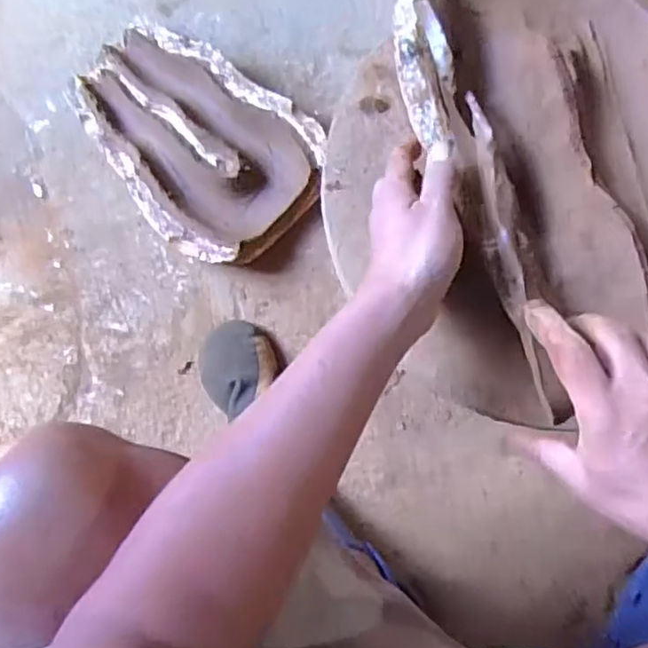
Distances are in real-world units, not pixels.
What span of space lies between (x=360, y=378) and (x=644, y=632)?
525mm

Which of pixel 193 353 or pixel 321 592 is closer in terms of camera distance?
pixel 321 592

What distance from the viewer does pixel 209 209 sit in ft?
2.561

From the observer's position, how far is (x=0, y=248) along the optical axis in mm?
827

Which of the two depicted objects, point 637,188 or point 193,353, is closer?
point 637,188

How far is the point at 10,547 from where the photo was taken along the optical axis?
1.065 ft

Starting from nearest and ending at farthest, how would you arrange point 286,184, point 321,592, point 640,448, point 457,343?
point 640,448
point 321,592
point 457,343
point 286,184

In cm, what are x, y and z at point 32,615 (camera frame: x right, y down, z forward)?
(-15.4, 15.4, 33.2)

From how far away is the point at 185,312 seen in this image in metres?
0.801

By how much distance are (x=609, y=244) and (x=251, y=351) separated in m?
0.431

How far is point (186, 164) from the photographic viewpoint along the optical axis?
772mm

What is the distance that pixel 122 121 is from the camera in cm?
78.9

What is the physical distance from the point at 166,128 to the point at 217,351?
0.961 feet

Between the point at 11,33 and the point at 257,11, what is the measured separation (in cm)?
35.1

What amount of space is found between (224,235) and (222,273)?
0.065m

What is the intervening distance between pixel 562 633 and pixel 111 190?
780mm

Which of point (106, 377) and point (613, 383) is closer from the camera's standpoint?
point (613, 383)

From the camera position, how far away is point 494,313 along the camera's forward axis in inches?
18.80

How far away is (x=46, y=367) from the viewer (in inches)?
31.54

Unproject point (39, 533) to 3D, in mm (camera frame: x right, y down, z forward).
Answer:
(-148, 109, 326)

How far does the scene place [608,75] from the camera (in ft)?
1.585

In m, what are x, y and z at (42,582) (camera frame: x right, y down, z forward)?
(-0.149, 0.136, 0.331)

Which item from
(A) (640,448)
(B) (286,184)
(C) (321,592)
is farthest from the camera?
(B) (286,184)
